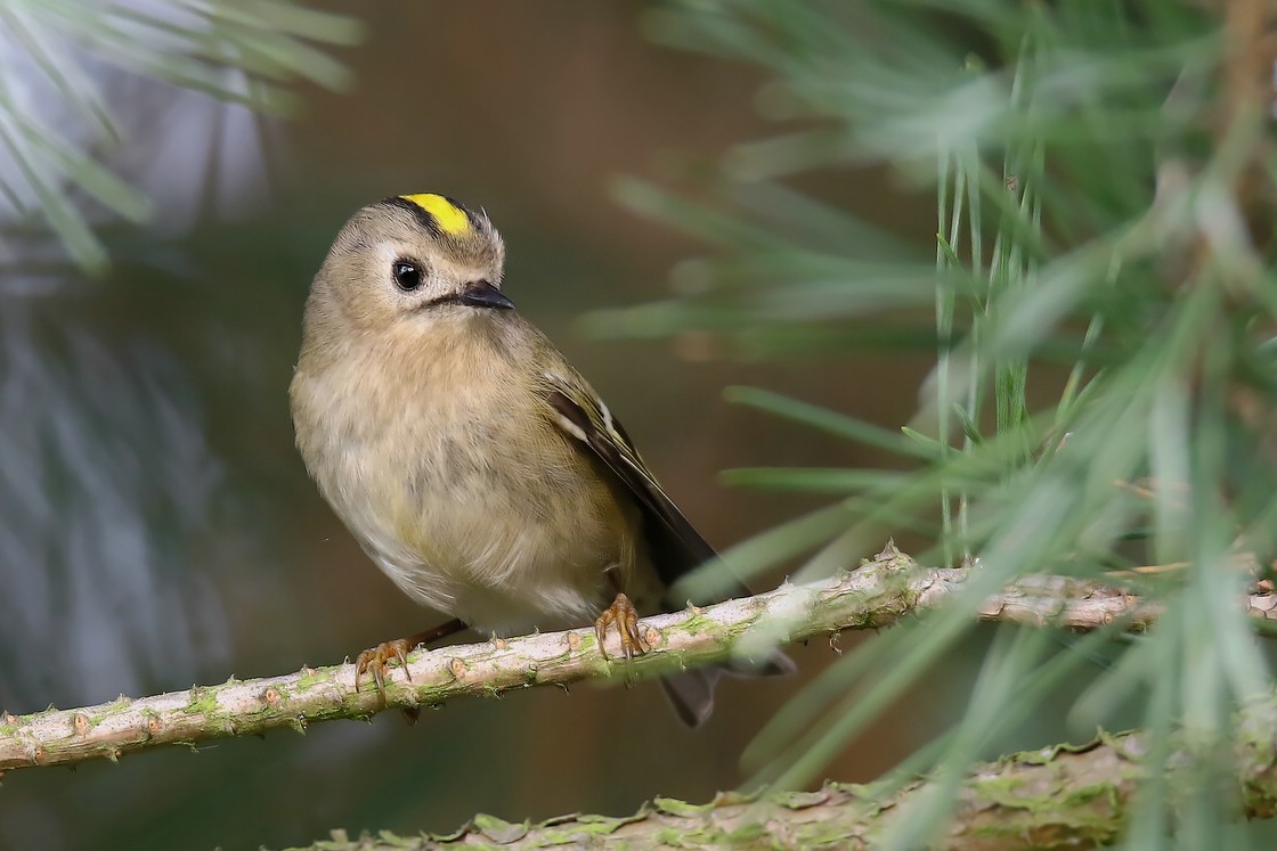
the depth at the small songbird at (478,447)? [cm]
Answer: 23.7 cm or so.
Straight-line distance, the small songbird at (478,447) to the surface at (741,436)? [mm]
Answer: Approximately 58 mm.
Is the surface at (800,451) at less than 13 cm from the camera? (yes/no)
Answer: No
